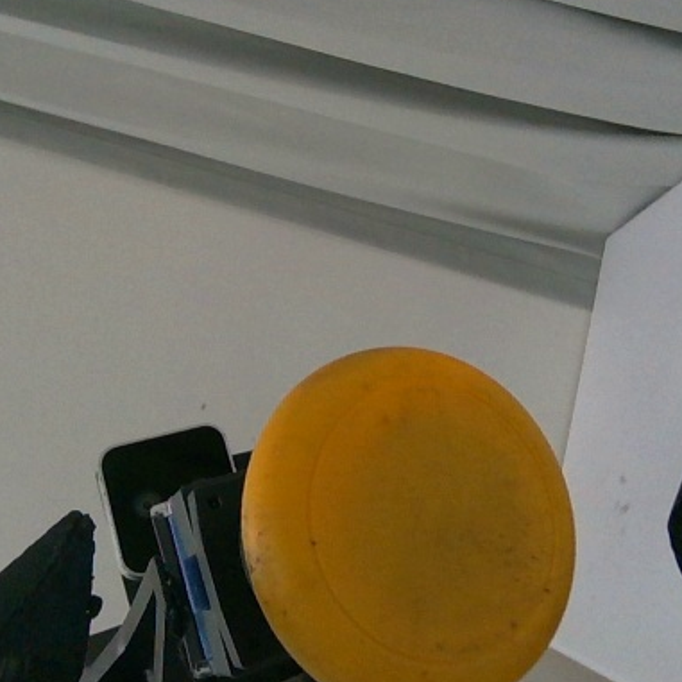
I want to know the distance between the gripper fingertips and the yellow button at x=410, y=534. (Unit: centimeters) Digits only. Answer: 2.6
